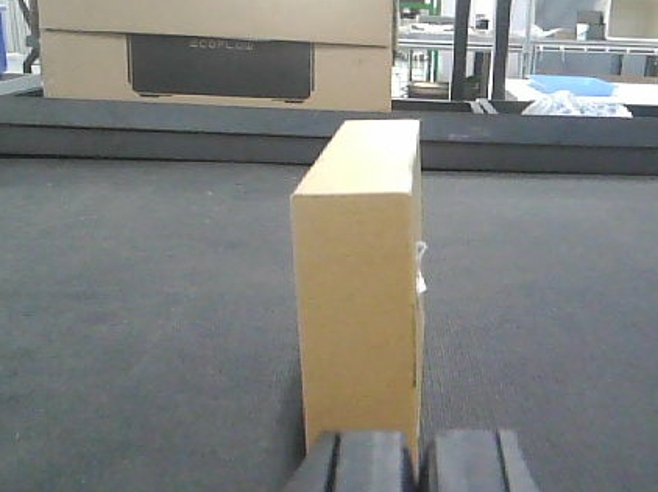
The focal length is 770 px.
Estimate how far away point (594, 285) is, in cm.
66.0
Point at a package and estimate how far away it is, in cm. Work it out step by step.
Location: (359, 290)
Opposite edges: (295, 289), (422, 284)
Size in pixels = √((422 − 295)² + (289 − 284)²) = 127 px
True size ≈ 5.5 cm
Distance = focal length × true size / size in pixels = 770 × 5.5 / 127 = 33.3 cm
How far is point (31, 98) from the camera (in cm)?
100.2
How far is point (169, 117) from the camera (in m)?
1.002
